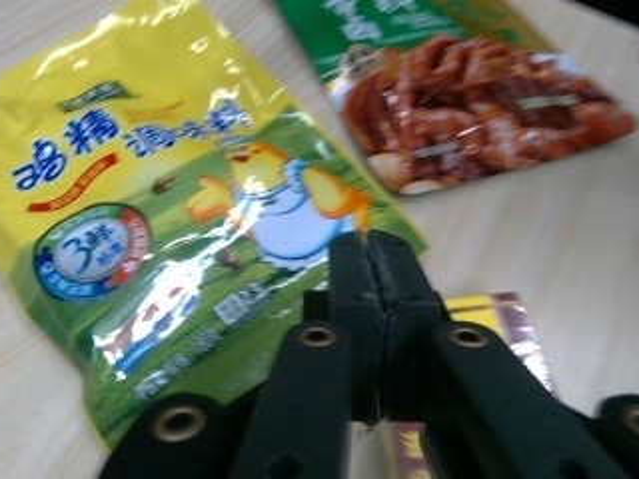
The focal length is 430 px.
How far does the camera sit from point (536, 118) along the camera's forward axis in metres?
0.234

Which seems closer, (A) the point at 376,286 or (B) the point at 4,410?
(A) the point at 376,286

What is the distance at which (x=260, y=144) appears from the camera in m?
0.196

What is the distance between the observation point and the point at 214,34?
9.09 inches

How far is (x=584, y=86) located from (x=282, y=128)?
18.7 centimetres

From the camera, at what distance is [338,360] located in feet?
0.211

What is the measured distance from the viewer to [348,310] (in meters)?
0.077

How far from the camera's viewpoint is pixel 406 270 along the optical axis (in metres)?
0.088

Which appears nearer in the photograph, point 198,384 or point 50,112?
point 198,384

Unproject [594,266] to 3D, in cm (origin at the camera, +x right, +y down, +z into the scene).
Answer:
(12.9, 1.3, 19.9)

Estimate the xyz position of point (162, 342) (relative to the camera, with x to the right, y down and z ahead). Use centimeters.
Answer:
(-5.2, 3.4, 14.4)

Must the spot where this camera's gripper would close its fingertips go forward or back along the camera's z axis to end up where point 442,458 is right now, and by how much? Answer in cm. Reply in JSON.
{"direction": "back", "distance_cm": 4.2}

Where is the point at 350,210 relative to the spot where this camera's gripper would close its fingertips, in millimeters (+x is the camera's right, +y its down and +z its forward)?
(1, -19, 68)

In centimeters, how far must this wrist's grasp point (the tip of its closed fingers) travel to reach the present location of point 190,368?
7.2

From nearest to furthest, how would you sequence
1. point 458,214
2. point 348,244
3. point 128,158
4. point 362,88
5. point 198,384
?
1. point 348,244
2. point 198,384
3. point 128,158
4. point 458,214
5. point 362,88

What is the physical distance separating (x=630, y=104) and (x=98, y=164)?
30.0 cm

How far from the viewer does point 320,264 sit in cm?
16.5

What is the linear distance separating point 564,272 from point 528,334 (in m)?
0.062

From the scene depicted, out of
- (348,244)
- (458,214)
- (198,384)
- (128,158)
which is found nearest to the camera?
(348,244)

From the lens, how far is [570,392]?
0.169 metres

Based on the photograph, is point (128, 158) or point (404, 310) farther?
point (128, 158)

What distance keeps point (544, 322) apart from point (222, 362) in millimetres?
134

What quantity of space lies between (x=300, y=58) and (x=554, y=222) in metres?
0.167

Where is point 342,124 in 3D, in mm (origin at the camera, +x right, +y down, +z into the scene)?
(12, -61, 231)

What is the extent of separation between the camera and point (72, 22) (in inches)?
9.99

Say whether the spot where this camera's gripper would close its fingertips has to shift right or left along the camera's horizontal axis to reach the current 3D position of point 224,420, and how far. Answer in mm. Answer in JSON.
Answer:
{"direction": "left", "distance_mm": 25}

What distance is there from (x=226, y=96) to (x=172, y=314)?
0.120m
